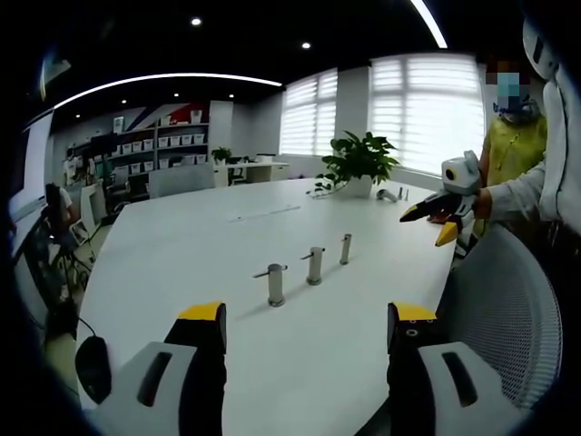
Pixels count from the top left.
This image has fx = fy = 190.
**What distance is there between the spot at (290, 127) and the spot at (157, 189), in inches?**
around 143.7 inches

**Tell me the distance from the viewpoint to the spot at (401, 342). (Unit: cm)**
around 6.4 centimetres

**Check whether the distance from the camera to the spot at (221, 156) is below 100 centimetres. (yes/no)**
no

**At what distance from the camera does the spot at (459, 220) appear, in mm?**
around 243 millimetres

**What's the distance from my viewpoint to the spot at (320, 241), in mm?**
around 478 millimetres

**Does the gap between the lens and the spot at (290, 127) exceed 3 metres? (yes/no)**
yes

